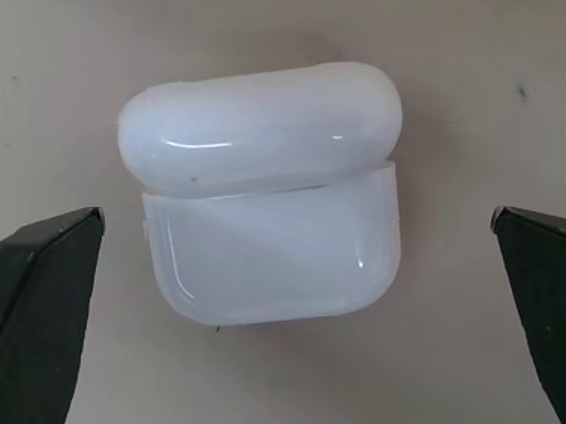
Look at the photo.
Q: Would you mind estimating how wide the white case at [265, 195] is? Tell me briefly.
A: The width of the white case at [265, 195] is 4.8 cm.
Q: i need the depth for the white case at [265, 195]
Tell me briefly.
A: The white case at [265, 195] has a depth from the camera of 11.0 cm.
